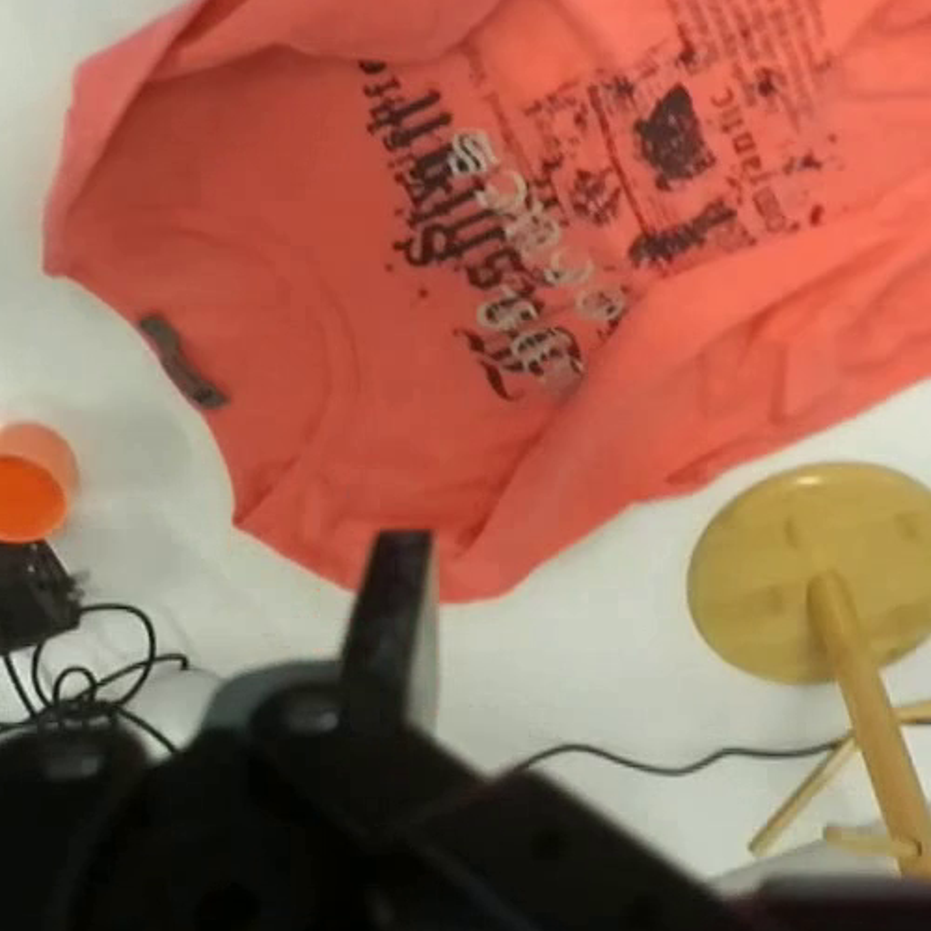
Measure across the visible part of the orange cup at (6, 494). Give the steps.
Real size ≈ 6.4 cm
Opposite edges: (3, 540), (11, 423)
Size in the image = √((11 − 3)² + (540 − 423)²) = 117 px
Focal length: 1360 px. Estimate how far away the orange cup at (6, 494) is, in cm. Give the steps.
Depth = focal length × real size ÷ size in the image = 1360 × 6.4 ÷ 117 = 74.4 cm
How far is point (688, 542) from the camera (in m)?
0.809
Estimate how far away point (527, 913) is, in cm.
8.5
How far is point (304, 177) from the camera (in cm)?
67.7
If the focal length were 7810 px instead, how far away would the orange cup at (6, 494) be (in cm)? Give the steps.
Depth = focal length × real size ÷ size in the image = 7810 × 6.4 ÷ 117 = 427.2 cm
